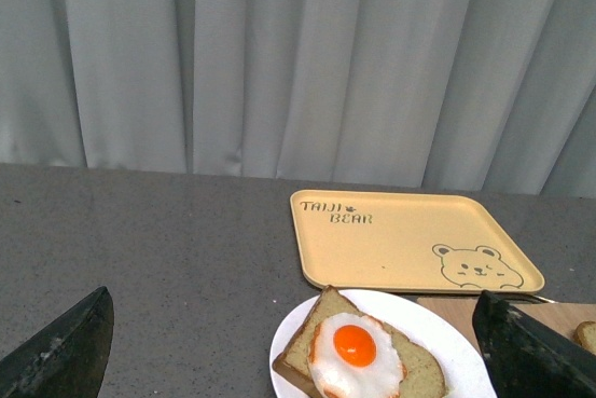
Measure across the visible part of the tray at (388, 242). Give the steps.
True size ≈ 31.3 cm
Edges: (297, 238), (518, 247)
Size in pixels = sqrt((518 - 297)^2 + (247 - 238)^2) = 221 px
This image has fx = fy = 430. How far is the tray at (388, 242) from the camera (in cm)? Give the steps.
Depth = focal length * true size / size in pixels = 430 * 31.3 / 221 = 60.9 cm
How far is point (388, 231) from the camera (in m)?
0.634
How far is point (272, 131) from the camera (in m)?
0.704
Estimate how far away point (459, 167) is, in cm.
73.8
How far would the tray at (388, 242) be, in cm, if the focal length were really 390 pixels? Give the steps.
Depth = focal length * true size / size in pixels = 390 * 31.3 / 221 = 55.2 cm
